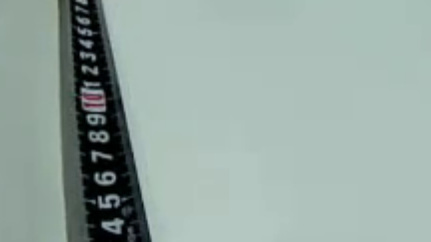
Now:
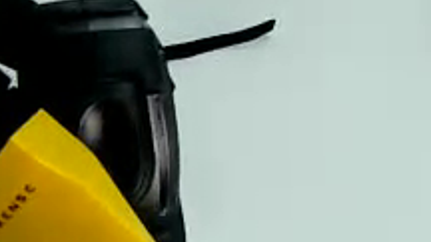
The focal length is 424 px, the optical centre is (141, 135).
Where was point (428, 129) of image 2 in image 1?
out of view
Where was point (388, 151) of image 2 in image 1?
out of view
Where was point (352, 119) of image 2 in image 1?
out of view
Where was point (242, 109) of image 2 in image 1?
out of view
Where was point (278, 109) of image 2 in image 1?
out of view
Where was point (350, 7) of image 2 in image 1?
out of view
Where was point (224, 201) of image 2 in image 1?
out of view
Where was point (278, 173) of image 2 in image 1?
out of view
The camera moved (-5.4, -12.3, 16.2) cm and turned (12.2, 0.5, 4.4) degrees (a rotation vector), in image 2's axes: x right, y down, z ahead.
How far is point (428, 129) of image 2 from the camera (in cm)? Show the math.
In image 1: out of view, so can't triangulate
Estimated depth ~ 21.4 cm
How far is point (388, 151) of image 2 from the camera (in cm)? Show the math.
In image 1: out of view, so can't triangulate
Estimated depth ~ 19.9 cm
